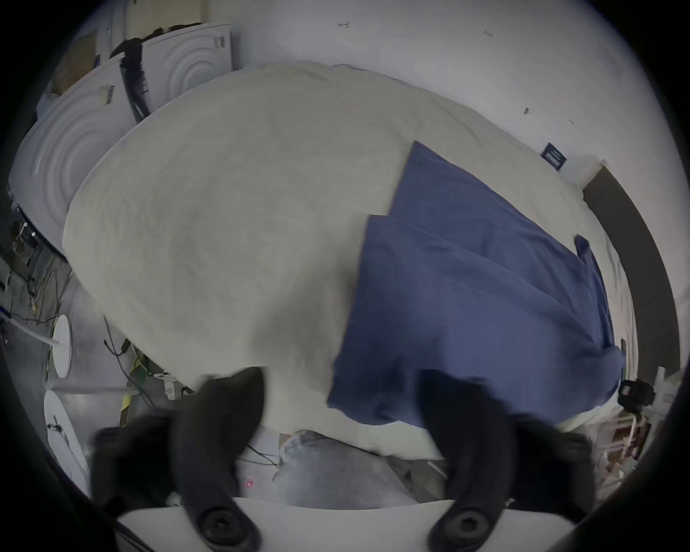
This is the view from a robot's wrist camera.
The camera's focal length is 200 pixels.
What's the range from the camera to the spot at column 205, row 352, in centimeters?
12.4 cm
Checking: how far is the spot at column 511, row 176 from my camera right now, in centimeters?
31.8 cm
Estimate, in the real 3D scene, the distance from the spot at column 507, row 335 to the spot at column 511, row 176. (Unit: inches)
15.1 in
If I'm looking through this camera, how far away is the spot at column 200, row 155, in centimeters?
20.9 cm
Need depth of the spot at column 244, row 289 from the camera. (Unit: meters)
0.147 m
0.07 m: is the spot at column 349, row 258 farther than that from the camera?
yes
